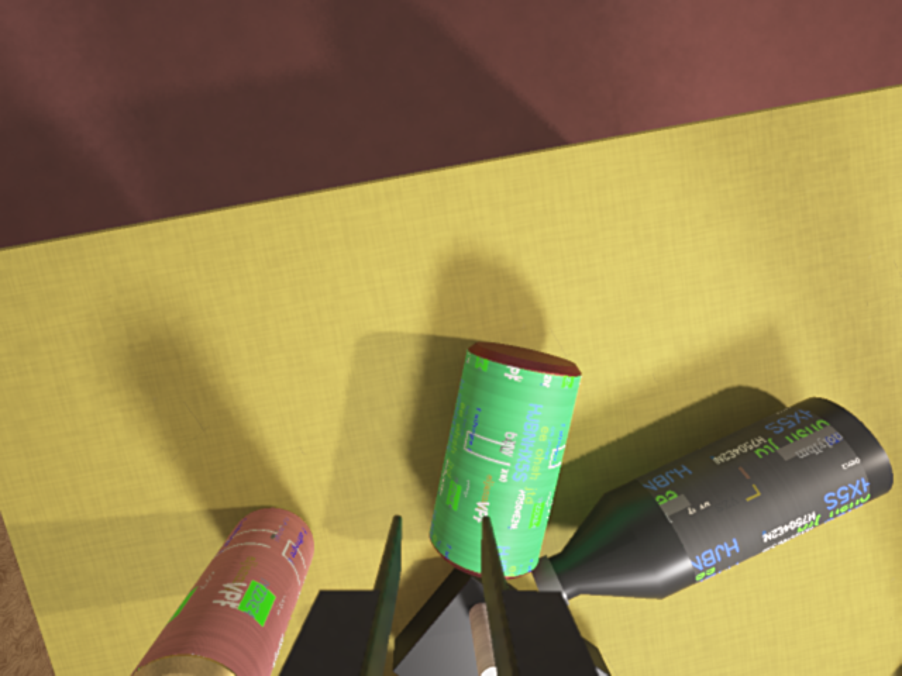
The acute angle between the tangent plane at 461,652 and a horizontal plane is 0°.
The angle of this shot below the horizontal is 82°.
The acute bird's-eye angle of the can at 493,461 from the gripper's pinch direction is 79°.
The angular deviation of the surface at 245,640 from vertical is 0°.
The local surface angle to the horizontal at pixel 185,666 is 43°.
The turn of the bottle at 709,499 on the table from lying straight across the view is 25°.
